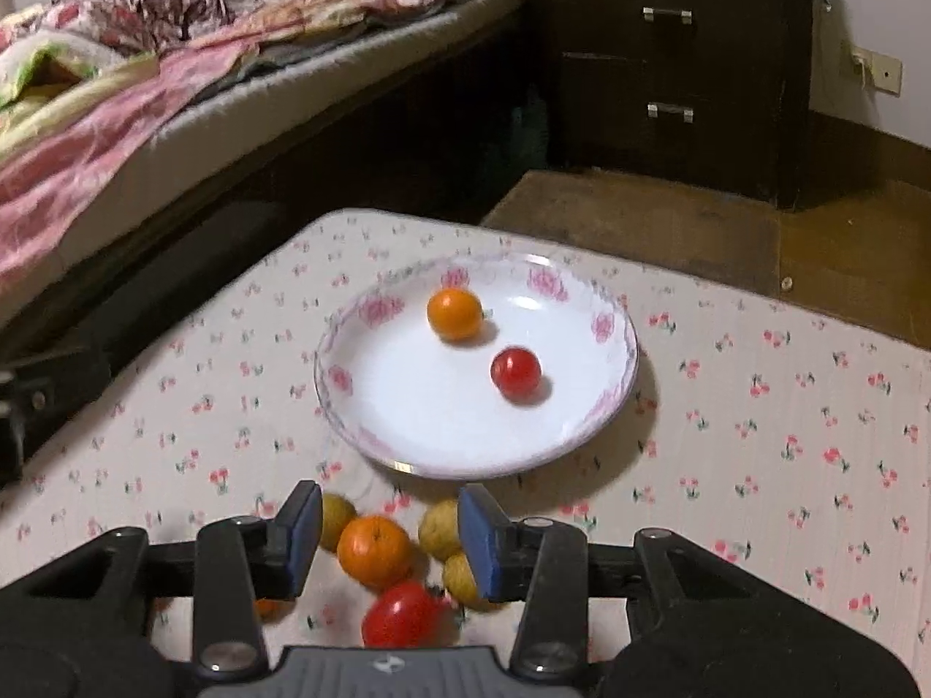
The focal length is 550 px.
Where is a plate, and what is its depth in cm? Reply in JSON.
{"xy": [616, 372], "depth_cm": 27.7}
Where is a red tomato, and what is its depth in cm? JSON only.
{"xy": [516, 370], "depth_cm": 29.3}
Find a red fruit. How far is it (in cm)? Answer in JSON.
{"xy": [402, 615], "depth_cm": 21.0}
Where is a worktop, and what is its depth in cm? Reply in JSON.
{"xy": [785, 482], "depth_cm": 22.6}
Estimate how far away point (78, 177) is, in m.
0.37
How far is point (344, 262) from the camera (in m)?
0.46
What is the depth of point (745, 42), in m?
0.67
